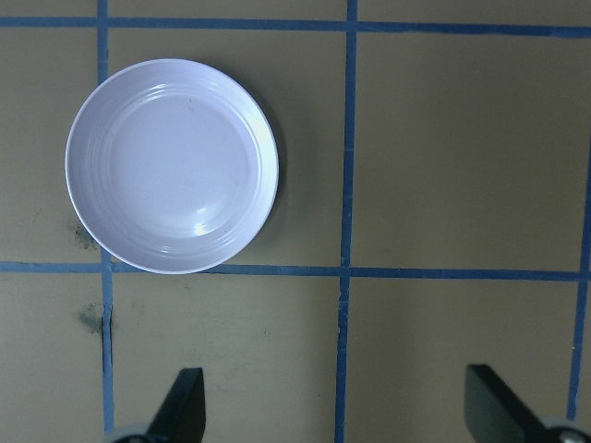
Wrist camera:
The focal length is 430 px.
(1) Estimate the distance that separates the plate at pixel <171, 165> and the spot at <9, 53>. No need to be exact. Reply in plain English.
Solution: Roughly 192 mm in a straight line.
(2) Estimate the distance that separates the spot at <458, 419> and the spot at <96, 220>. No need to be exact. Reply in plain English.
Solution: Roughly 416 mm in a straight line.
(3) Estimate the distance that separates the spot at <377, 133> and the spot at <571, 243>. No need to be exact. Reply in plain English.
Solution: Roughly 225 mm in a straight line.
(4) Estimate the distance that separates the spot at <57, 344> and the spot at <551, 294>. No need to be exact. Reply in plain English.
Solution: Roughly 508 mm in a straight line.
